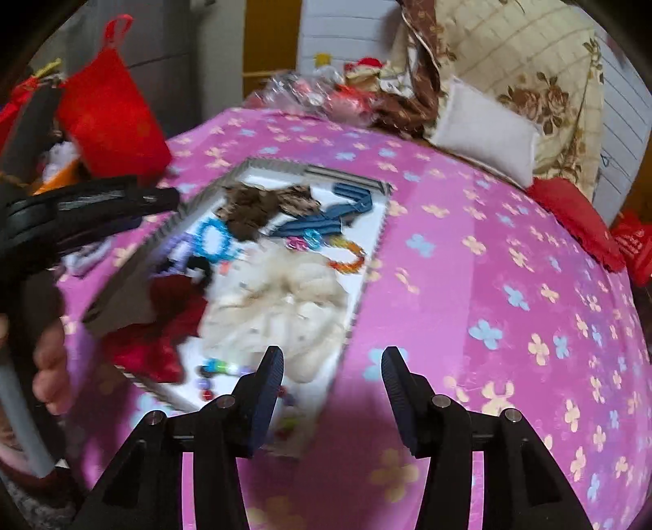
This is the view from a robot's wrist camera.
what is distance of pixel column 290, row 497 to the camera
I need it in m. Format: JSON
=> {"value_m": 0.125}
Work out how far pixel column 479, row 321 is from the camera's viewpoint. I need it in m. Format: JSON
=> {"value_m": 0.229}
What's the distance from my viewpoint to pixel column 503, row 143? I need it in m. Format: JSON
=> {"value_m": 0.601}
